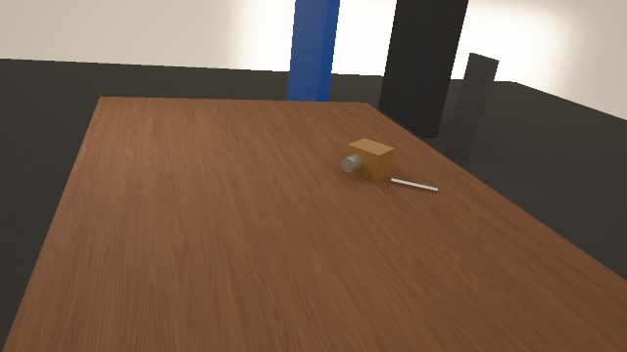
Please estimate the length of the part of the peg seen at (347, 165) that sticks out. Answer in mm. 28 mm
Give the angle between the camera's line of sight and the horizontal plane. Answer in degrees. 24°
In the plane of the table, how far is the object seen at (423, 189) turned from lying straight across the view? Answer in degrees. 17°
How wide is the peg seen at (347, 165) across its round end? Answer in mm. 26 mm
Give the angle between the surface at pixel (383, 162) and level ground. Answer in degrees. 90°
